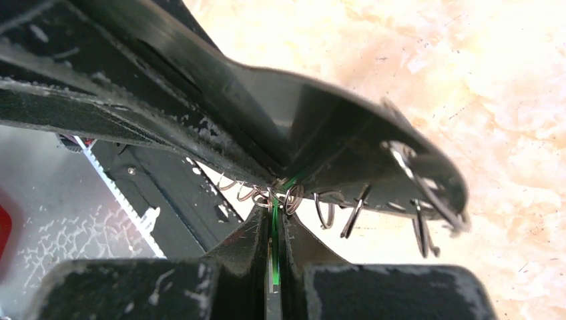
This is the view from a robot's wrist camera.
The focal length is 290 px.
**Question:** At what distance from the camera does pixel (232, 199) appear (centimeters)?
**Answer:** It's 34.4 cm away.

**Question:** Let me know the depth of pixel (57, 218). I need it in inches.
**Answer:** It's roughly 17.4 in from the lens.

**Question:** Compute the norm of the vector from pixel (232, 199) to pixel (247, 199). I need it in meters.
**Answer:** Close to 0.025 m.

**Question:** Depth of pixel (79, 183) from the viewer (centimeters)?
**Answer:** Roughly 42.5 cm from the viewpoint.

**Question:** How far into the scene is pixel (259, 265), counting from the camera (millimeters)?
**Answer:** About 68 mm.

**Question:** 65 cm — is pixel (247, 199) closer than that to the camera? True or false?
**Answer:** True

